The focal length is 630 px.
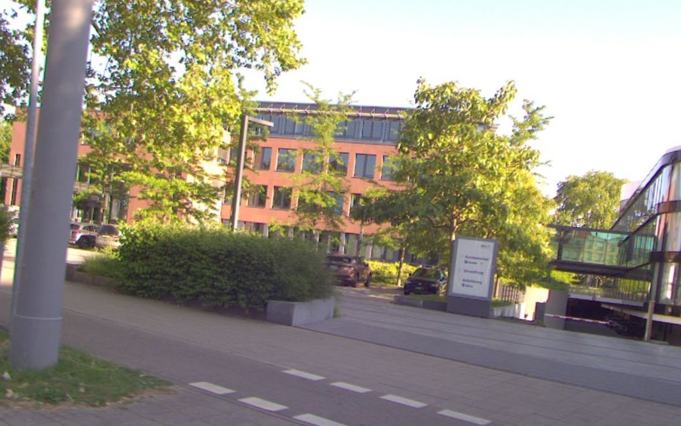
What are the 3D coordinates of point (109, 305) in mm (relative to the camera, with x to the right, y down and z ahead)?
(-4559, 1775, 12437)

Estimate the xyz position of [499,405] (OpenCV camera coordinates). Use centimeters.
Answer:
(182, 211, 697)

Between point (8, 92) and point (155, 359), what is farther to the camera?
point (8, 92)

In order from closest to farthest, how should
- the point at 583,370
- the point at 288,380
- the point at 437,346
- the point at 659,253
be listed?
1. the point at 288,380
2. the point at 583,370
3. the point at 437,346
4. the point at 659,253

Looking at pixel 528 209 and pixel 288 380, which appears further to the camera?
pixel 528 209

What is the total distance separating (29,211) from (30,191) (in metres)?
1.58

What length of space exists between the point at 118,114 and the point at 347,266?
17964mm

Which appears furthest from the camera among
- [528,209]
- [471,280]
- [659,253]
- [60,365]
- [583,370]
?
[659,253]

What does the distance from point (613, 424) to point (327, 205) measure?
115 ft

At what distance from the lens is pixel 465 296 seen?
20216mm

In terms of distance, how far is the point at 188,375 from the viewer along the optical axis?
6861 mm

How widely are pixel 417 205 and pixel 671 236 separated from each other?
3506cm

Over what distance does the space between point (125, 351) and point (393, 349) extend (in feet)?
14.9

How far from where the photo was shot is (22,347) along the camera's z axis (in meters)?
5.96

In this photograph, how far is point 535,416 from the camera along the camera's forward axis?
21.5 feet

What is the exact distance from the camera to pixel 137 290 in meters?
14.2

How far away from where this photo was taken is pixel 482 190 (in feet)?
78.5

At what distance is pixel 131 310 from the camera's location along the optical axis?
12125 millimetres

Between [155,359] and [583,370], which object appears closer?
[155,359]

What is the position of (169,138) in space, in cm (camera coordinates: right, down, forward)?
(-496, -204, 1874)

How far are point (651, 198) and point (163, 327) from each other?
179 ft

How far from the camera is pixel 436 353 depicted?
416 inches

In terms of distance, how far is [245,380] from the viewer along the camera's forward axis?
22.9ft
